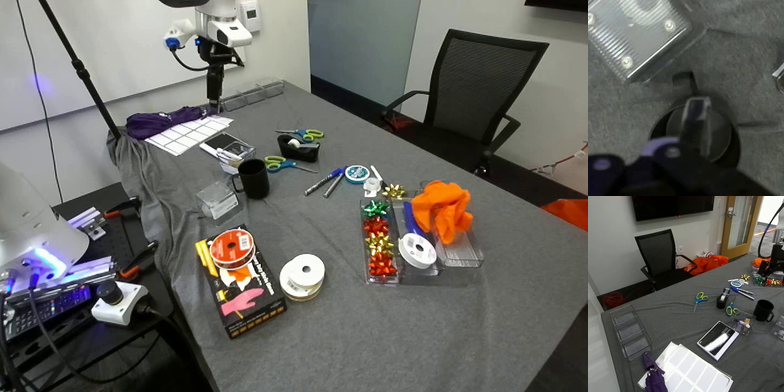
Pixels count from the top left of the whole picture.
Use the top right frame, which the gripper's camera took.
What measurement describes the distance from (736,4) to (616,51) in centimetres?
14.4

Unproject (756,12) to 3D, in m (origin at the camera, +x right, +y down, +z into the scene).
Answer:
(0.079, -0.096, 0.432)

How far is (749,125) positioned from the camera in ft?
1.484

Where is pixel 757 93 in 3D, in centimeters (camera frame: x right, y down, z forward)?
(8.2, -0.4, 44.5)

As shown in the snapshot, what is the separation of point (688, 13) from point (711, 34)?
52mm

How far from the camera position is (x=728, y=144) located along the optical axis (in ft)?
1.402

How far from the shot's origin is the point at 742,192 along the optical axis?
0.299 ft

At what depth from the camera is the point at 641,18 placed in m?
0.369

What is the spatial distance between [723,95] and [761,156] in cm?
8.4

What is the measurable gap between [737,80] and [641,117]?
11.6 cm

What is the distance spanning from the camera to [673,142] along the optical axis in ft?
0.397

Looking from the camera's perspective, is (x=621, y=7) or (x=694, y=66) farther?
(x=694, y=66)

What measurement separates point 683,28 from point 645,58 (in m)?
0.045

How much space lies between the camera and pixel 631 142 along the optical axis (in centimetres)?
47.1

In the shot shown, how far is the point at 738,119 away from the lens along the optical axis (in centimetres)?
45.3

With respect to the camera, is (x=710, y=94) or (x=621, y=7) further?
(x=710, y=94)

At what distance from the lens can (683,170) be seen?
109 mm

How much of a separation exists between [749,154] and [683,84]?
0.144 metres

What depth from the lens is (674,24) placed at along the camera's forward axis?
0.367m

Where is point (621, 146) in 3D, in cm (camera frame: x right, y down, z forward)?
(-7.1, 5.5, 47.3)
